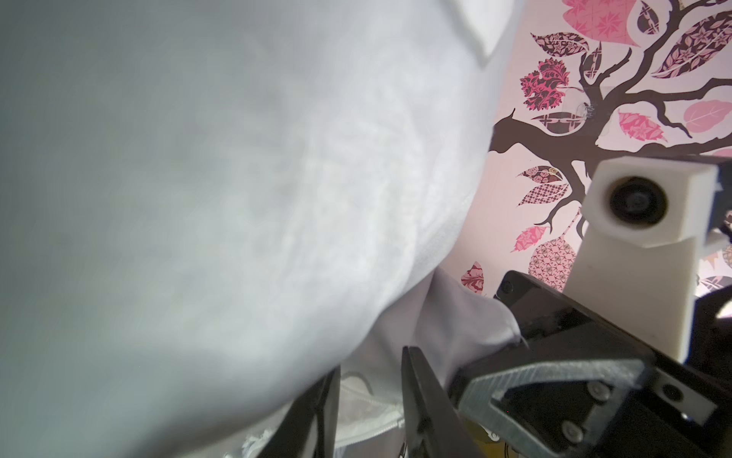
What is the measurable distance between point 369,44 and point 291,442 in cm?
7.6

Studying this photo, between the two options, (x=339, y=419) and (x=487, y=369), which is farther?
(x=339, y=419)

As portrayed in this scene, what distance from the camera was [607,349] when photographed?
0.10 meters

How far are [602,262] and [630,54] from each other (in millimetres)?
485

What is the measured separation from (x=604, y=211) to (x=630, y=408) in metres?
0.08

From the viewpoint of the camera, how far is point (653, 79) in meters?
0.39

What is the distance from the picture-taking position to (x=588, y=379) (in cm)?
9.9

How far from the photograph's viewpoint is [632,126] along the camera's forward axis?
40.7 cm

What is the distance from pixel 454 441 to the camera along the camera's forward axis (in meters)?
0.06

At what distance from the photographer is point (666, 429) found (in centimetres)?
9.6

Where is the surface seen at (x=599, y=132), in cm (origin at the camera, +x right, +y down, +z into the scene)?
(38.4, -14.2, 42.0)

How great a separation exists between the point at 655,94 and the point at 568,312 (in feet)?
1.62

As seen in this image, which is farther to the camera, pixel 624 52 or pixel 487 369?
pixel 624 52

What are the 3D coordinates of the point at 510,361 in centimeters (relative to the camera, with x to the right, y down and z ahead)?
(5.4, 4.8, 9.6)

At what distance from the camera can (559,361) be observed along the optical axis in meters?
0.10

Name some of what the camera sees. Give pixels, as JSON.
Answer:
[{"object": "grey pillowcase", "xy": [197, 199]}]

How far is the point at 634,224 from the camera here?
109mm

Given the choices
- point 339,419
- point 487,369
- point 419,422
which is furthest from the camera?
point 339,419
